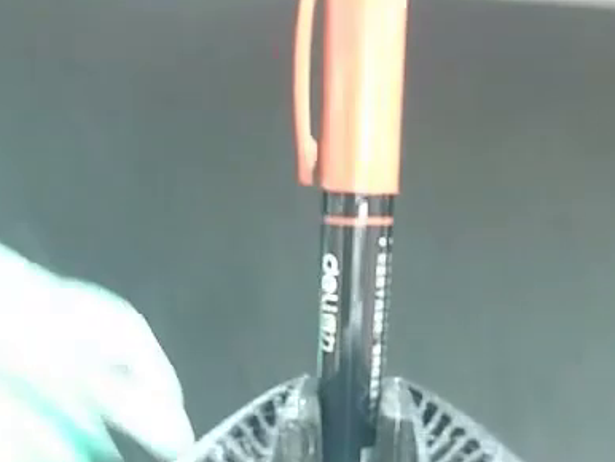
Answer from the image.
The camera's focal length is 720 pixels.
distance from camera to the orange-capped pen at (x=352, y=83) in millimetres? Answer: Roughly 123 millimetres
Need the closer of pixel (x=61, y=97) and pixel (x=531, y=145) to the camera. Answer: Pixel (x=531, y=145)
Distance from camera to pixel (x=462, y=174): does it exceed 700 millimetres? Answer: No
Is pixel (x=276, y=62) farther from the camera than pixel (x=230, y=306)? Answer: Yes
